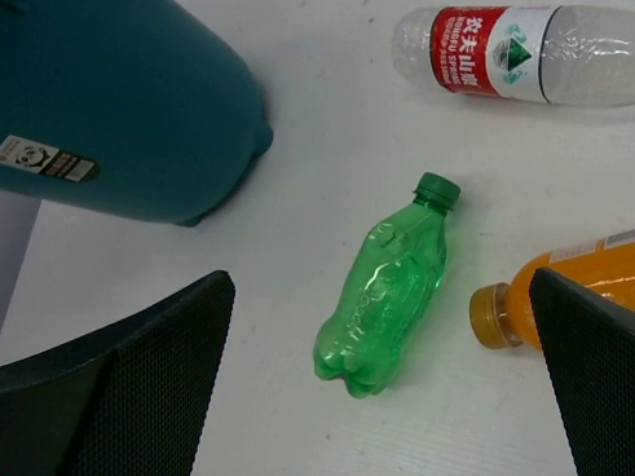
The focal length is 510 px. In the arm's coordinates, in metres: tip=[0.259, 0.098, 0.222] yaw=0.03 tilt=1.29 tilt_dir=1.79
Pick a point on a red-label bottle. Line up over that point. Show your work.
Red-label bottle: at (564, 53)
Where the gripper would land: (566, 337)
Gap right in the image ≈ 0.033 m
Gap up in the image ≈ 0.164 m
Image right, in the arm's axes = (cos(yaw), sin(yaw)) = (cos(0.03), sin(0.03)) = (1.000, 0.030)
Image up, in the arm's axes = (-sin(yaw), cos(yaw)) = (-0.030, 1.000)
Move = gap right × image right + gap up × image up = 0.033 × (1.000, 0.030) + 0.164 × (-0.030, 1.000) = (0.028, 0.165) m
Goal = tip + move = (0.259, 0.098) + (0.028, 0.165) = (0.287, 0.263) m
Length of the move = √(0.028² + 0.165²) = 0.167 m
Lined up before the move (within 0.02 m)? 0.167 ≥ 0.02, so no
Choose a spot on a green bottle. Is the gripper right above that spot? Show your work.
Green bottle: at (387, 302)
Where the gripper would land: (566, 337)
Gap right in the image ≈ -0.105 m
Gap up in the image ≈ 0.025 m
Image right, in the arm's axes = (cos(yaw), sin(yaw)) = (cos(0.03), sin(0.03)) = (1.000, 0.030)
Image up, in the arm's axes = (-sin(yaw), cos(yaw)) = (-0.030, 1.000)
Move = gap right × image right + gap up × image up = -0.105 × (1.000, 0.030) + 0.025 × (-0.030, 1.000) = (-0.106, 0.022) m
Goal = tip + move = (0.259, 0.098) + (-0.106, 0.022) = (0.153, 0.120) m
Length of the move = √((-0.106)² + 0.022²) = 0.108 m
Lined up (within 0.02 m)? 0.108 ≥ 0.02, so no
